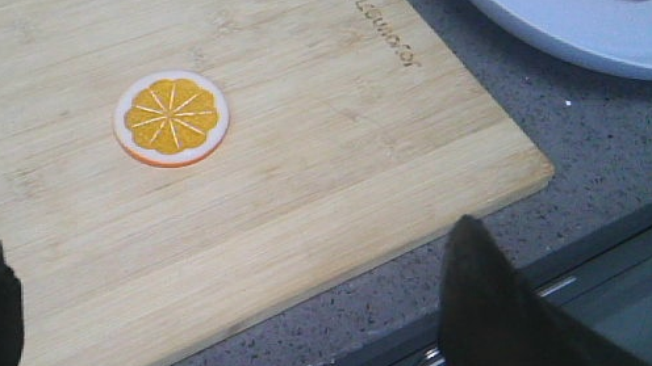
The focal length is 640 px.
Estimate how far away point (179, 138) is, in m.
0.311
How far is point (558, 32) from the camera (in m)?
0.370
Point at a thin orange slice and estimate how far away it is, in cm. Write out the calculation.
Pixel: (171, 116)
Edges: (115, 118), (228, 118)
Size in the image = 228 − 115 = 113 px
Real size ≈ 5.6 cm
Distance from the camera = focal length × real size ÷ size in the image = 640 × 5.6 ÷ 113 = 31.7 cm
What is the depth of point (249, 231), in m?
0.289
